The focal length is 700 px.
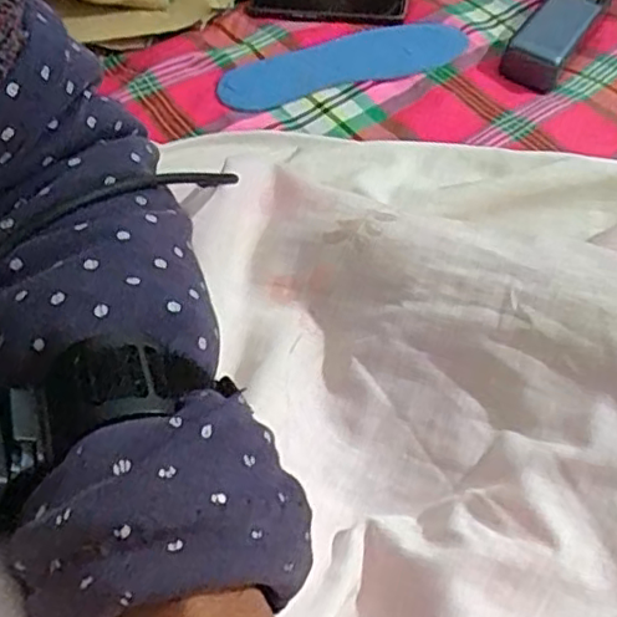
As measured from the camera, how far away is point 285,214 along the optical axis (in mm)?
407

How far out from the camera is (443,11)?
715mm

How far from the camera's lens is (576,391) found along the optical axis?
292 millimetres

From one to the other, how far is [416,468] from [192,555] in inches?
5.67

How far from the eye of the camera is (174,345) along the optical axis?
24.3 cm

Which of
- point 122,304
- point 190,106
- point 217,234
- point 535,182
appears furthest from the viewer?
point 190,106

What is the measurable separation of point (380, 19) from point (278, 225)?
39.3 centimetres

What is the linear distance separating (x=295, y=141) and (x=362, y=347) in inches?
10.82

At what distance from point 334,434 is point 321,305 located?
7.3 cm

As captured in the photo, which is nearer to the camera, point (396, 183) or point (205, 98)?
point (396, 183)

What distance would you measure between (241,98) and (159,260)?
15.88 inches

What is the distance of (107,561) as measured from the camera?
7.34 inches

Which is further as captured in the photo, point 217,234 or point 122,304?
point 217,234

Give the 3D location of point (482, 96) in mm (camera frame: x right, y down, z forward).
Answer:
(158, -194, 627)

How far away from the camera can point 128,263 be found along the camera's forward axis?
261mm

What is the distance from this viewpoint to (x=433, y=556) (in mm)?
265

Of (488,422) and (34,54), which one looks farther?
(488,422)

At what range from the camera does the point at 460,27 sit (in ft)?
2.25

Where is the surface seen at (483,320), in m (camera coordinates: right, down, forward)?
(0.078, 0.005, 0.314)

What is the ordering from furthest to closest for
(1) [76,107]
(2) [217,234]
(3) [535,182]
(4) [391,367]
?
(3) [535,182]
(2) [217,234]
(4) [391,367]
(1) [76,107]

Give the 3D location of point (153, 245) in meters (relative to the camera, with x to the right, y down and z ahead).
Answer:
(-0.060, -0.025, 0.273)

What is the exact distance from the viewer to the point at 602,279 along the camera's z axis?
306mm

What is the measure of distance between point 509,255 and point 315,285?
101 mm
